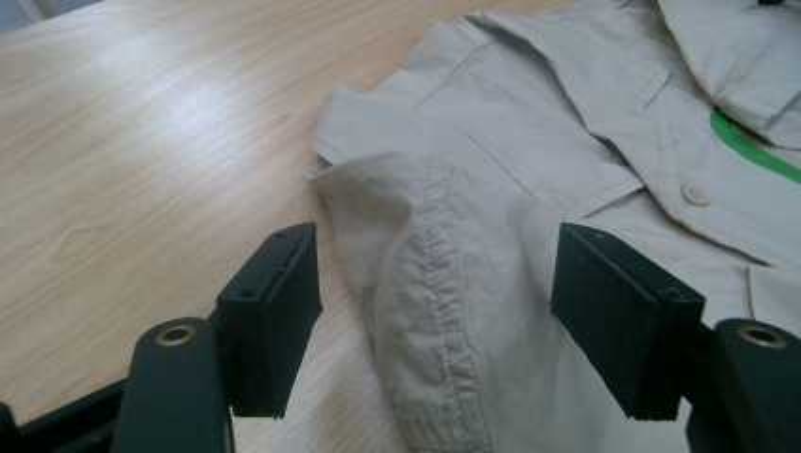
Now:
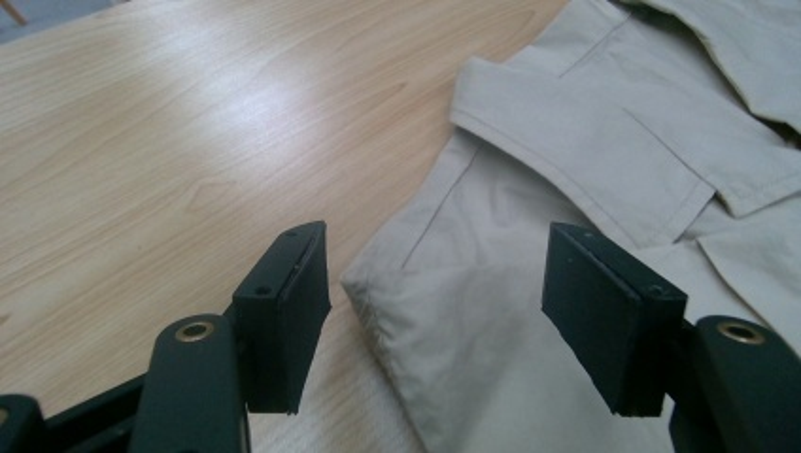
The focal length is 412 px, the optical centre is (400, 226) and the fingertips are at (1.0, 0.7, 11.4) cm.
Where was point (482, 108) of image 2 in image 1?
[338, 136]
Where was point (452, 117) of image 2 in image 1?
[313, 146]
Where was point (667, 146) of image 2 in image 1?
[502, 165]
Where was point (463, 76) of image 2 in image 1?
[326, 106]
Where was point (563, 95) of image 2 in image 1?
[408, 122]
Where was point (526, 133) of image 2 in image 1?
[377, 161]
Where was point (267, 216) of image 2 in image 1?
[139, 259]
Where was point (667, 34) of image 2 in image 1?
[524, 56]
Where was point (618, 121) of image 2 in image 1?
[457, 145]
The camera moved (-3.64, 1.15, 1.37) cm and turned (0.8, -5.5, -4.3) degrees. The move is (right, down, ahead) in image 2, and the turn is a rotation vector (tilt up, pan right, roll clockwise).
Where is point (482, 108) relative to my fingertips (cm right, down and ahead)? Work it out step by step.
In image 1: (338, 136)
Lens distortion: small
Corrected for the turn = (338, 136) rotated by (-0.8, 5.5, 4.3) degrees = (385, 140)
Shift in x = 385 - 482 = -97 px
Pixels from centre = 385 - 400 = -15 px
Depth = (focal length * move right - pixels from centre * move ahead) / shift = (412 * (-3.64) - (-15) * 1.37) / (-97) = (-1499.68 - (-20.55)) / (-97) = -1479.13 / (-97) = 15.2 cm
Right of the camera = (x - centre x) * depth / focal length = (482 - 400) * 15.2 / 412 = 3.0 cm
Down from the camera = (y - centre y) * depth / focal length = (108 - 226) * 15.2 / 412 = -4.4 cm
From the fingertips = (right, down, depth) - fingertips = (3.0, -4.4, 15.2) - (1.0, 0.7, 11.4) = (2.0, -5.1, 3.8) cm
Is that point where the fingertips would close? no
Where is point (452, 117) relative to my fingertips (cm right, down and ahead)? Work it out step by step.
In image 1: (313, 146)
Lens distortion: small
Corrected for the turn = (313, 146) rotated by (-0.8, 5.5, 4.3) degrees = (360, 148)
Shift in x = 360 - 452 = -92 px
Pixels from centre = 360 - 400 = -40 px
Depth = (focal length * move right - pixels from centre * move ahead) / shift = (412 * (-3.64) - (-40) * 1.37) / (-92) = (-1499.68 - (-54.8)) / (-92) = -1444.88 / (-92) = 15.7 cm
Right of the camera = (x - centre x) * depth / focal length = (452 - 400) * 15.7 / 412 = 2.0 cm
Down from the camera = (y - centre y) * depth / focal length = (117 - 226) * 15.7 / 412 = -4.2 cm
From the fingertips = (right, down, depth) - fingertips = (2.0, -4.2, 15.7) - (1.0, 0.7, 11.4) = (1.0, -4.9, 4.3) cm
Is that point where the fingertips would close? no
